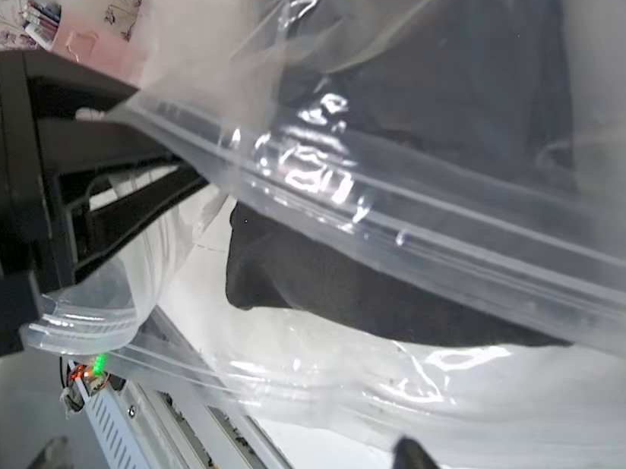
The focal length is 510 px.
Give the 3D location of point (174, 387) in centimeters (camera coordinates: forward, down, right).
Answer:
(40.0, 11.0, -11.0)

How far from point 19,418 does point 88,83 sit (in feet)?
1.909

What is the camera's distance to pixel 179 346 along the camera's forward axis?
413 millimetres

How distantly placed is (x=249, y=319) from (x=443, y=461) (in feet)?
0.504

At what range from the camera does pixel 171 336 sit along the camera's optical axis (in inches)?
16.81

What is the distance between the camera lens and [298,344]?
12.92 inches

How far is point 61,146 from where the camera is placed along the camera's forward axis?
158mm

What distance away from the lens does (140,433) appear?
42.1 centimetres

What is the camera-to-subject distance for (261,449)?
33.2 centimetres

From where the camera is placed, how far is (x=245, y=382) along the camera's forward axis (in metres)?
0.353

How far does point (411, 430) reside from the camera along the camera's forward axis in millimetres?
271

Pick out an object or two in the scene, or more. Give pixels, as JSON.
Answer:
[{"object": "vacuum bag", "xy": [457, 221]}]

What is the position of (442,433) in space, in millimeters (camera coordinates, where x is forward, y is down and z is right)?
(260, 83, 56)
